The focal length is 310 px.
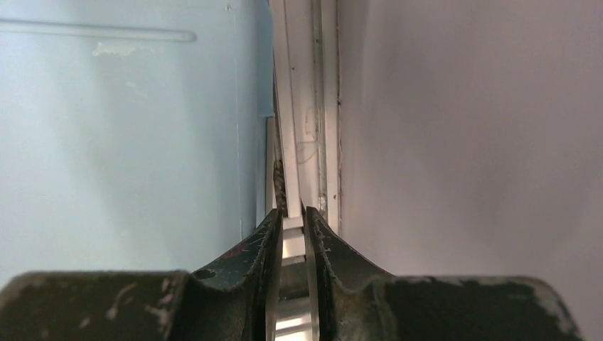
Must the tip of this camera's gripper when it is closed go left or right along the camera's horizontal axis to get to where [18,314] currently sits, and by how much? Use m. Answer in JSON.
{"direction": "left", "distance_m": 0.025}

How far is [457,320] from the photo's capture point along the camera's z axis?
3.1 cm

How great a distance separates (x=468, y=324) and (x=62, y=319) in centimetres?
4.1

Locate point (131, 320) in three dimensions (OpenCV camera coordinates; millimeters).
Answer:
(-17, 15, 31)

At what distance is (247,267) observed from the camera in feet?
0.26

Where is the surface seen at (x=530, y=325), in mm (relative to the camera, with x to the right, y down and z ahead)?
(23, 15, 31)

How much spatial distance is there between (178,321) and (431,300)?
0.03 meters

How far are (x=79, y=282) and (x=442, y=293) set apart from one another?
0.04m

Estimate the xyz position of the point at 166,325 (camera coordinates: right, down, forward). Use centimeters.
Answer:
(-1.5, 1.7, 3.3)

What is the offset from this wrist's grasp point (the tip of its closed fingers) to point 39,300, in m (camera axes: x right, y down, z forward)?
(-0.023, -0.007, -0.117)

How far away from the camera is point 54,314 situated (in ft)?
0.10

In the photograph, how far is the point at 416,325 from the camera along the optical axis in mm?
31

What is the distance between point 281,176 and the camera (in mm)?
240

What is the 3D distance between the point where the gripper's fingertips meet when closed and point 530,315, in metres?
0.12

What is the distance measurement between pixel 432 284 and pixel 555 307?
1.3cm

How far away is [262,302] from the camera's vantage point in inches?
3.45

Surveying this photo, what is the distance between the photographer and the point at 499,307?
0.03 meters

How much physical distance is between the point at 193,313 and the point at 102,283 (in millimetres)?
13

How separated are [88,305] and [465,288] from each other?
0.131ft

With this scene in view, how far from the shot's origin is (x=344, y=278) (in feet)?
0.23

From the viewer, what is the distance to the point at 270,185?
0.755 feet
